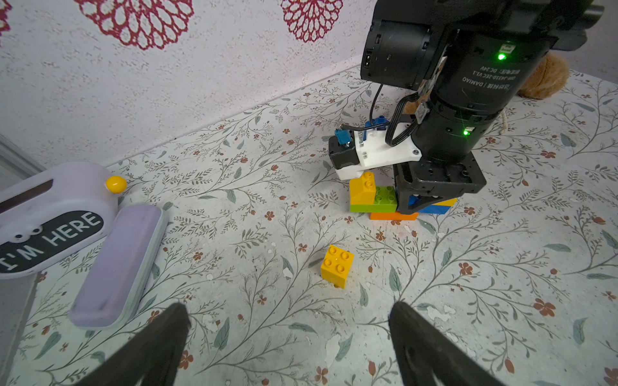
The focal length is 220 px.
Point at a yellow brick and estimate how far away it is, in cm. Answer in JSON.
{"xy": [338, 259], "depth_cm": 26.4}
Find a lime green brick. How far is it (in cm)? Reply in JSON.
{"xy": [385, 201], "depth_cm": 29.0}
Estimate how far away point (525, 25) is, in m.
0.135
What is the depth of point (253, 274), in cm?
30.7
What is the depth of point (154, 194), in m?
0.430
